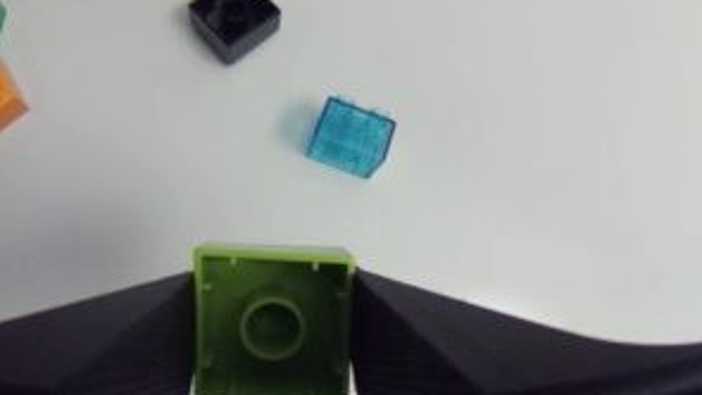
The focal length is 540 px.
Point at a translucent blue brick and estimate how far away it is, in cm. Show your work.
Position in the image: (353, 134)
Endpoints: (318, 125), (387, 152)
Size in pixels = √((387 - 318)² + (152 - 125)²) = 74 px
Real size ≈ 3.1 cm
Depth = focal length × real size / size in pixels = 540 × 3.1 / 74 = 22.6 cm
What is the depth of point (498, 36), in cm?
27.7
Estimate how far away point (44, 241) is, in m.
0.231
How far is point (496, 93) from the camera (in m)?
0.266
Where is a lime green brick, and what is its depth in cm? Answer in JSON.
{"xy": [272, 289], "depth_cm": 9.8}
